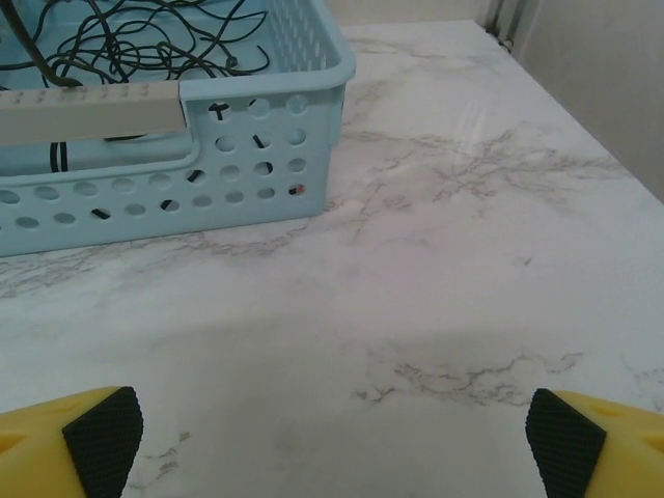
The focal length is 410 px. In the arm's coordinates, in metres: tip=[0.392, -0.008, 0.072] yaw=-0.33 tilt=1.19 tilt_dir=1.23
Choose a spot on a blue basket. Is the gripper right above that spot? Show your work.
Blue basket: at (203, 176)
Where the gripper would land: (329, 476)
Error right in the picture ≈ -0.057 m
Error up in the picture ≈ 0.103 m
Picture right, in the arm's axes = (cos(yaw), sin(yaw)) = (cos(-0.33), sin(-0.33)) = (0.946, -0.324)
Picture up, in the arm's axes = (-sin(yaw), cos(yaw)) = (0.324, 0.946)
Move = error right × picture right + error up × picture up = -0.057 × (0.946, -0.324) + 0.103 × (0.324, 0.946) = (-0.021, 0.116) m
Target = tip + move = (0.392, -0.008) + (-0.021, 0.116) = (0.371, 0.108) m
Distance to move = √((-0.021)² + 0.116²) = 0.118 m
Lined up (within 0.02 m)? 0.118 ≥ 0.02, so no
